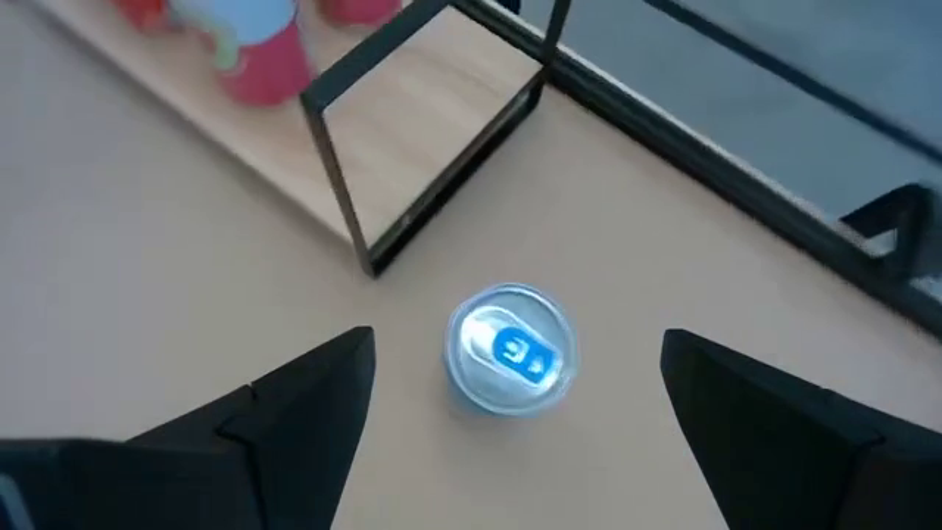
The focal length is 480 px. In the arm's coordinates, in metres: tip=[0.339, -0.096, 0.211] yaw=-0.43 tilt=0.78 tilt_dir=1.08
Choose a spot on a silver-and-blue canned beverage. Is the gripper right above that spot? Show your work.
Silver-and-blue canned beverage: at (511, 355)
Going straight down, the gripper lands at: (492, 404)
Offset right in the picture ≈ 0.008 m
Offset up in the picture ≈ 0.019 m
Picture right, in the arm's axes = (cos(yaw), sin(yaw)) = (cos(-0.43), sin(-0.43)) = (0.909, -0.417)
Picture up, in the arm's axes = (-sin(yaw), cos(yaw)) = (0.417, 0.909)
Move = offset right · picture right + offset up · picture up = 0.008 · (0.909, -0.417) + 0.019 · (0.417, 0.909) = (0.015, 0.014) m
Goal = tip + move = (0.339, -0.096) + (0.015, 0.014) = (0.354, -0.082) m
Distance to move = √(0.015² + 0.014²) = 0.021 m
Lined up (within 0.02 m)? 0.021 ≥ 0.02, so no
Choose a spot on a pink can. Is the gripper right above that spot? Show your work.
Pink can: at (250, 28)
Going straight down, the gripper lands at: (492, 404)
Offset right in the picture ≈ -0.131 m
Offset up in the picture ≈ 0.196 m
Picture right, in the arm's axes = (cos(yaw), sin(yaw)) = (cos(-0.43), sin(-0.43)) = (0.909, -0.417)
Picture up, in the arm's axes = (-sin(yaw), cos(yaw)) = (0.417, 0.909)
Move = offset right · picture right + offset up · picture up = -0.131 · (0.909, -0.417) + 0.196 · (0.417, 0.909) = (-0.037, 0.233) m
Goal = tip + move = (0.339, -0.096) + (-0.037, 0.233) = (0.302, 0.137) m
Distance to move = √((-0.037)² + 0.233²) = 0.236 m
Lined up (within 0.02 m)? 0.236 ≥ 0.02, so no
